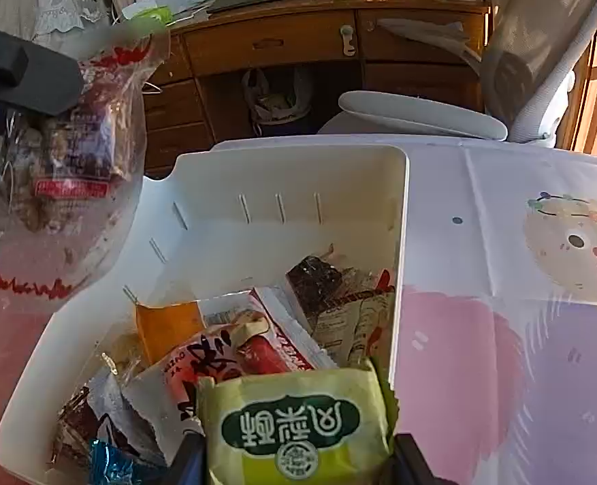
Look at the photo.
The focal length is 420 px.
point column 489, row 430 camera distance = 24 centimetres
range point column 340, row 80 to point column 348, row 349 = 137 centimetres
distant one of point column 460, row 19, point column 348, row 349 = point column 460, row 19
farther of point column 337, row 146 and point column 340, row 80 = point column 340, row 80
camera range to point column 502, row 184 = 43 centimetres
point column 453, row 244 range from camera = 37 centimetres
